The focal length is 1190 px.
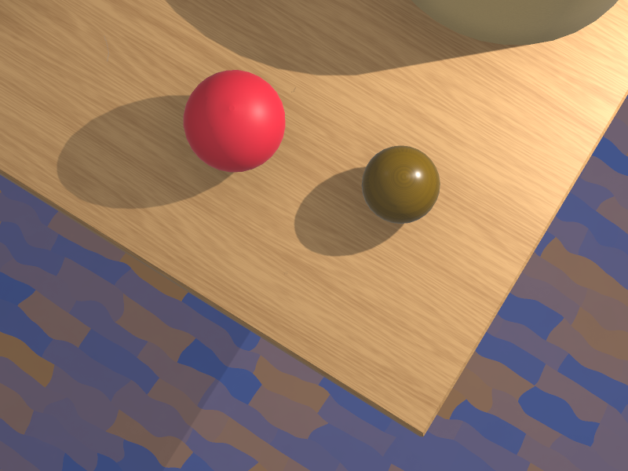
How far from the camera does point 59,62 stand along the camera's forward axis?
2.686 ft

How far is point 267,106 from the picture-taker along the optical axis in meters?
0.756

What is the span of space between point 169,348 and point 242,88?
871 millimetres

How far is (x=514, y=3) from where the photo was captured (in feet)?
2.430

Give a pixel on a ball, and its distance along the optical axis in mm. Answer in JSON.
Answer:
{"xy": [234, 121], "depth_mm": 746}

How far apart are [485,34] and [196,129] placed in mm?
210

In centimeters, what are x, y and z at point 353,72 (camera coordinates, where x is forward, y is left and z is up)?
(82.0, -2.7, 11.2)

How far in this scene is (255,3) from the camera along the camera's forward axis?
0.827m

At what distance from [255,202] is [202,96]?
88mm

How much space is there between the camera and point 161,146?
810mm

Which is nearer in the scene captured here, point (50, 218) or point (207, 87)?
point (207, 87)

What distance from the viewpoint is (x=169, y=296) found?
1.587 meters

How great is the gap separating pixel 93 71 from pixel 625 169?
3.244 feet

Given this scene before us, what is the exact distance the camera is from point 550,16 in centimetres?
76.3

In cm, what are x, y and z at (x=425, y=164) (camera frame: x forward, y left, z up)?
(76.5, -7.1, 4.6)

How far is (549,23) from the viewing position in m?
0.781

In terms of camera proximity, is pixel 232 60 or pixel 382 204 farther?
pixel 232 60

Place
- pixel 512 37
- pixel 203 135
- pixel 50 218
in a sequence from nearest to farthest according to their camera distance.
pixel 203 135 → pixel 512 37 → pixel 50 218
